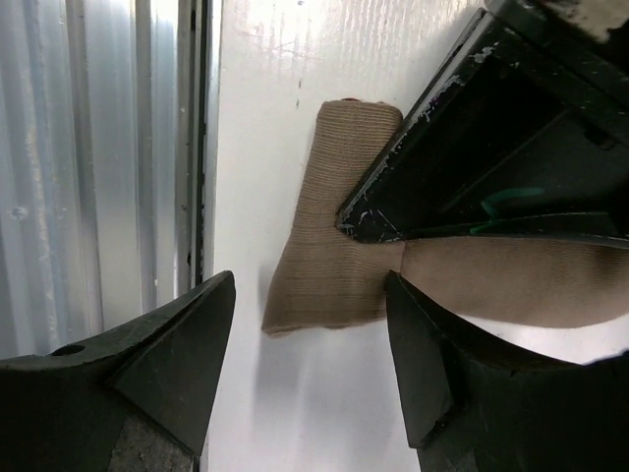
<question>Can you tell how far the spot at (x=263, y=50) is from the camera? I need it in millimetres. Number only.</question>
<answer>154</answer>
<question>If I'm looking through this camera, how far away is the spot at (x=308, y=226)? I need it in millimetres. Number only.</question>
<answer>156</answer>
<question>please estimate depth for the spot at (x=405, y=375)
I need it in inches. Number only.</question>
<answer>4.4</answer>
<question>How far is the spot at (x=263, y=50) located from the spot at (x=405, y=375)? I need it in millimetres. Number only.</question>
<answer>131</answer>
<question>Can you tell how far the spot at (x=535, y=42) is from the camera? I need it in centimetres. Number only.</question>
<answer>7.6</answer>
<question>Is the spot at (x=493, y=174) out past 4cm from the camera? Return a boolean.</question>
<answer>True</answer>
